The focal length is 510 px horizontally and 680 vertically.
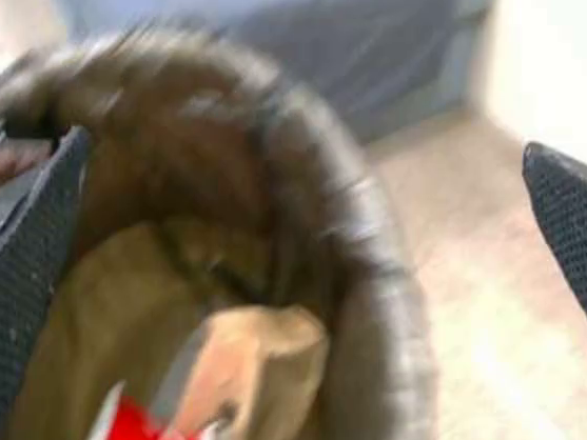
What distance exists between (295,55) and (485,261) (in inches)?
16.07

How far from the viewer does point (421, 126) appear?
114.1cm

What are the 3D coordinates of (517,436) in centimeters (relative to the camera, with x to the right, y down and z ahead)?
(28.5, 20.5, 68.6)

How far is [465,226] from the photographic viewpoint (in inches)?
37.03

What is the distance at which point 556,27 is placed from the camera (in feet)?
3.21

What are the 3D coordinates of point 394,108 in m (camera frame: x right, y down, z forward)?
(0.207, -0.171, 1.062)

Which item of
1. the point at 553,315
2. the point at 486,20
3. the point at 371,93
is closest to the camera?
the point at 553,315

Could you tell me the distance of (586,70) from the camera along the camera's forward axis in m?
0.95

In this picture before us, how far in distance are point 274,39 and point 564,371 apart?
0.55m

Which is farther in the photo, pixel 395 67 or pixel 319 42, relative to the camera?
pixel 395 67

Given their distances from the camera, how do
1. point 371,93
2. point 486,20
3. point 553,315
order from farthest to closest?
point 486,20 > point 371,93 > point 553,315

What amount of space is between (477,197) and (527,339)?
10.48 inches

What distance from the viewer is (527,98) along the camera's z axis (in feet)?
3.50

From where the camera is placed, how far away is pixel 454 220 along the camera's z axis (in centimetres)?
95.2

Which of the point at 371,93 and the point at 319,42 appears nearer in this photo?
the point at 319,42

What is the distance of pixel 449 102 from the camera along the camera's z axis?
1168mm

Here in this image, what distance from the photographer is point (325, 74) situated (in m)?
0.87

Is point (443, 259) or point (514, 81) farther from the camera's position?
point (514, 81)

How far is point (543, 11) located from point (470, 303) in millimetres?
476

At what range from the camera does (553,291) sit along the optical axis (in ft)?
2.79

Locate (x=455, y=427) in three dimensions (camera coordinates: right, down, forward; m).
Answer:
(0.207, 0.199, 0.688)

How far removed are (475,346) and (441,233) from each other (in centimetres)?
19.5

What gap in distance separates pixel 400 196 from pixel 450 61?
284 millimetres
